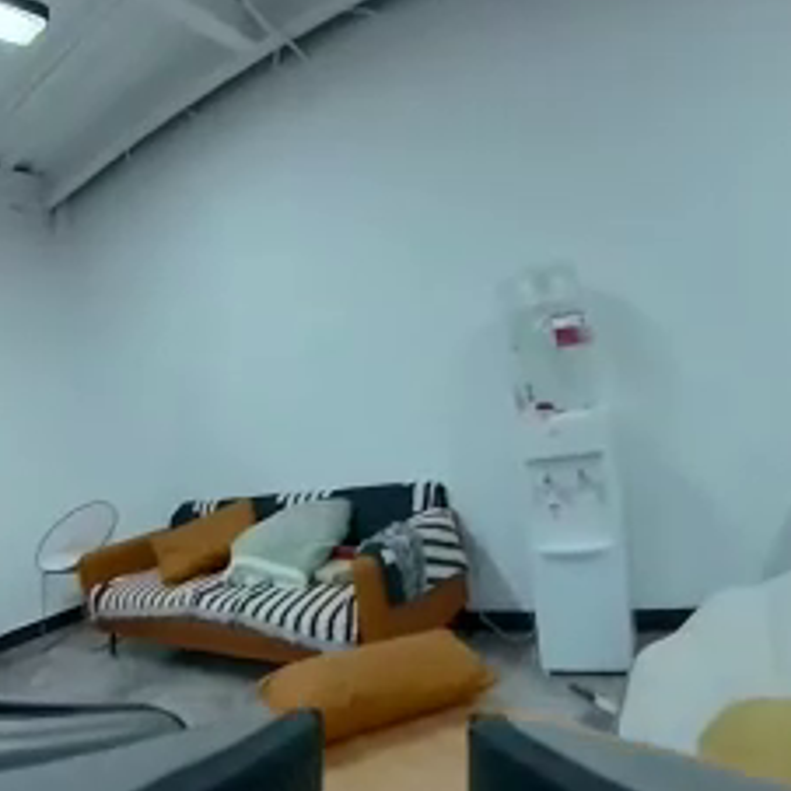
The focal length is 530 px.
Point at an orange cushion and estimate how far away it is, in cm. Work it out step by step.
Pixel: (187, 554)
Endpoints: (159, 564), (250, 526)
Span in the image = √((250 − 159)² + (564 − 526)²) = 99 px
Physical span ≈ 43.1 cm
Depth = focal length × physical span / span in the image = 530 × 43.1 / 99 = 230.7 cm
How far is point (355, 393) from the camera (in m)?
2.169
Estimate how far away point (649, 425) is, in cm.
167.8
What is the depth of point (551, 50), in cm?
158.6
